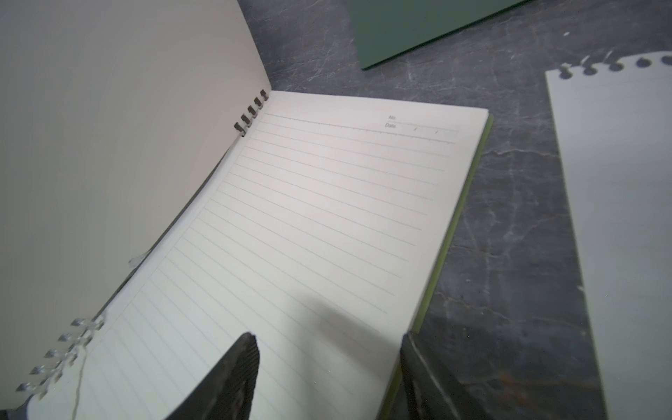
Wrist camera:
Input: which way from the top lined page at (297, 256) are the jaws in the image, right or left?
Output: right
Input: Quick check: is the hand left or right of the dark green notebook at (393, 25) in the frame?
Output: left
Input: To get to the top lined page, does the dark green notebook need to travel up or down in the frame?
Output: down
